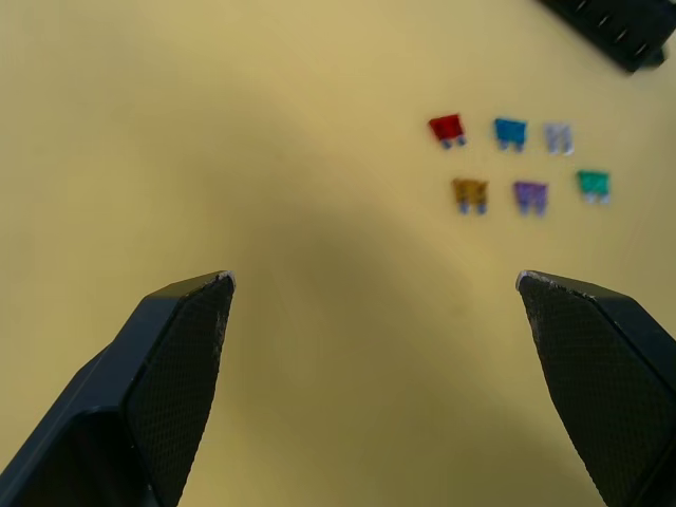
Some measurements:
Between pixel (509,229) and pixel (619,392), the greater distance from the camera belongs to pixel (509,229).
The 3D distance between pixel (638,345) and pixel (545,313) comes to 27 mm.
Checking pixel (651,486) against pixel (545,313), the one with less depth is pixel (651,486).
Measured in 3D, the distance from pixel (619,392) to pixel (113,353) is 80 mm.
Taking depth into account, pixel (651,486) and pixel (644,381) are 15 mm apart.
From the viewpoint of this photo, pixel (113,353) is 62 mm away.
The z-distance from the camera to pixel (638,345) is 64 mm.
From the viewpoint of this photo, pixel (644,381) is 61 mm away.
